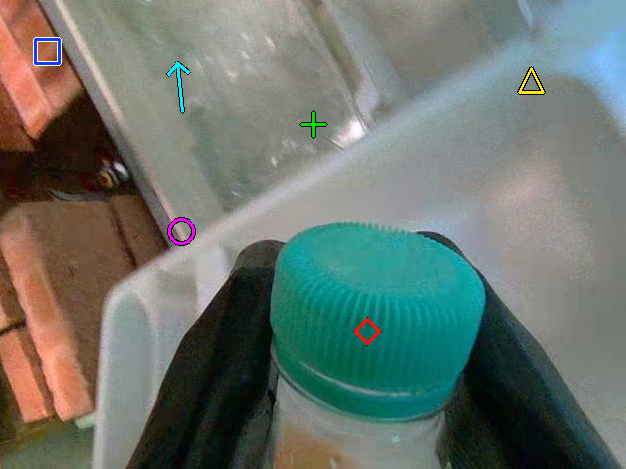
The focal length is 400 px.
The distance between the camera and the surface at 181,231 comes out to 44.2 centimeters.
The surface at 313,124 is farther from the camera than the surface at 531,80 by 27.9 centimeters.
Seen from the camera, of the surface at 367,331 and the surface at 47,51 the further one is the surface at 47,51.
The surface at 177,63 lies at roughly 51.2 centimeters from the camera.
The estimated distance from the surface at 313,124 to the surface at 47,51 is 34.6 centimeters.
